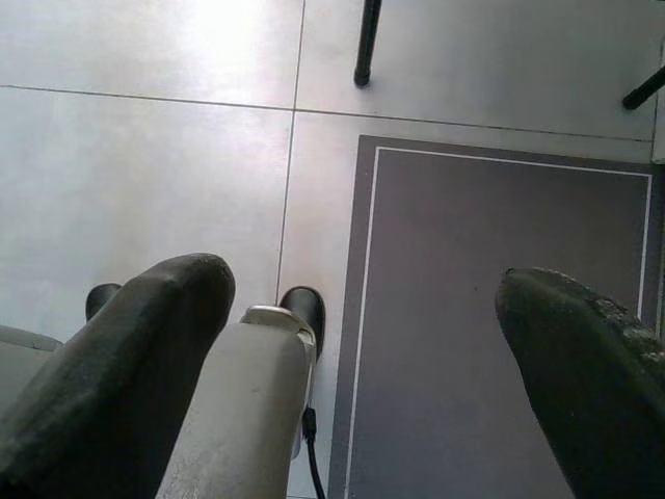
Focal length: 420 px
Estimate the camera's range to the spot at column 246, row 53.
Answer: About 0.630 m
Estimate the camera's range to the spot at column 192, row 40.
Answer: About 0.631 m
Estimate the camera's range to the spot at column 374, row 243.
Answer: About 0.620 m
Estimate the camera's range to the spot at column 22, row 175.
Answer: About 0.628 m
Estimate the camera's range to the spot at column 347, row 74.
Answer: About 0.627 m
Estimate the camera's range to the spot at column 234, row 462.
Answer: About 0.136 m
